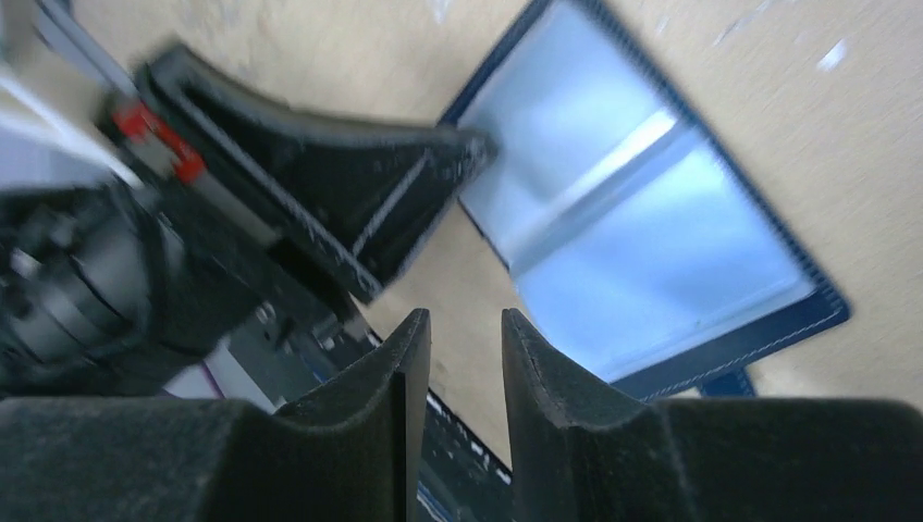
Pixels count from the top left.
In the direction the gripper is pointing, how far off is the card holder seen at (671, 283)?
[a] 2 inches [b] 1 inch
b
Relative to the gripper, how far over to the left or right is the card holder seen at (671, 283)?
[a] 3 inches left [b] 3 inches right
b
